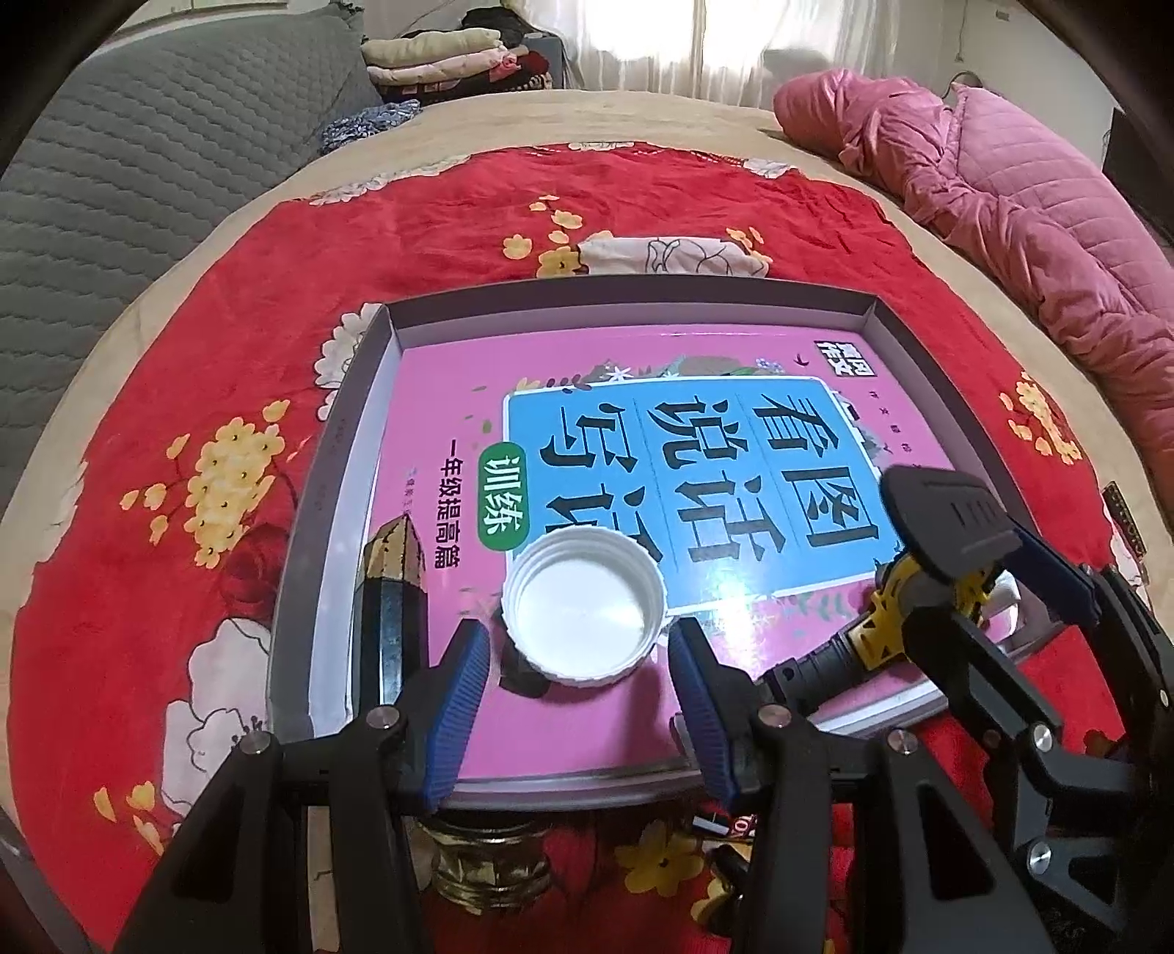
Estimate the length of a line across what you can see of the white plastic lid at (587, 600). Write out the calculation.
Real size ≈ 5.0 cm
Edges: (528, 660), (641, 547)
Apparent size = √((641 − 528)² + (660 − 547)²) = 160 px
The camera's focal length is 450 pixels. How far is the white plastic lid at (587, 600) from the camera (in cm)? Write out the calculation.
Distance = focal length × real size ÷ apparent size = 450 × 5.0 ÷ 160 = 14.1 cm
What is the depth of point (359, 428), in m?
0.182
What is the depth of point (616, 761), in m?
0.123
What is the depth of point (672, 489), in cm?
17.4
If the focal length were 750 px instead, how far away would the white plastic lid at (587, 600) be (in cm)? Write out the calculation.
Distance = focal length × real size ÷ apparent size = 750 × 5.0 ÷ 160 = 23.4 cm
